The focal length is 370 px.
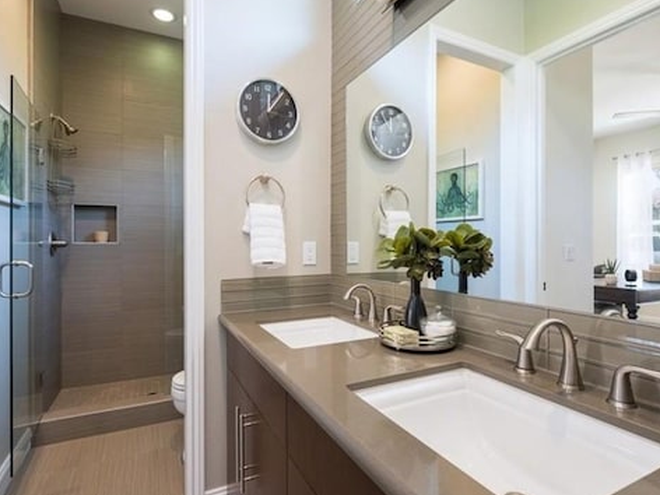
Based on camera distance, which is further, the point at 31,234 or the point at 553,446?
the point at 31,234

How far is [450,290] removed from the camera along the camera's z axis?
4.03 ft

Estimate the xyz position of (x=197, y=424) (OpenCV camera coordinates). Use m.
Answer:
(-0.57, 0.76, 1.60)

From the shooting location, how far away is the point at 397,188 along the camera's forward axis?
156 cm

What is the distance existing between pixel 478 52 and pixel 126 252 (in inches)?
110

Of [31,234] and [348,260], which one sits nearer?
[348,260]

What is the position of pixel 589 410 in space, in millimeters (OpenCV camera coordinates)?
(489, 307, 712)

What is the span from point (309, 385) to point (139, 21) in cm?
322

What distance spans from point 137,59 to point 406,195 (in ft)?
8.84

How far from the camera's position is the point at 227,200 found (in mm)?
1651

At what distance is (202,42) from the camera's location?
1.58 m

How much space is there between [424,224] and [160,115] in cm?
260

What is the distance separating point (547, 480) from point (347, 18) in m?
1.91

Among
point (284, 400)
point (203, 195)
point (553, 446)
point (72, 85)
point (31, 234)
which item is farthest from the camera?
point (72, 85)

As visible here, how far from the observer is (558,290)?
3.11 ft

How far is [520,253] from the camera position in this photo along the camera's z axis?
1.07m

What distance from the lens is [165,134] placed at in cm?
307

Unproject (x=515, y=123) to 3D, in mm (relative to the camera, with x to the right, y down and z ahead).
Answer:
(548, -367, 1108)

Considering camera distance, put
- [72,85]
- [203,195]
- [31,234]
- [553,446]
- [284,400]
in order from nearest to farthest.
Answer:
[553,446] < [284,400] < [203,195] < [31,234] < [72,85]

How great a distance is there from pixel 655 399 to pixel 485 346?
39 centimetres

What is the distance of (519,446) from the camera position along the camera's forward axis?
76 centimetres

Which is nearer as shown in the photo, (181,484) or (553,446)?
(553,446)

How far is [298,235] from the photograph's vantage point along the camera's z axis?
5.97ft
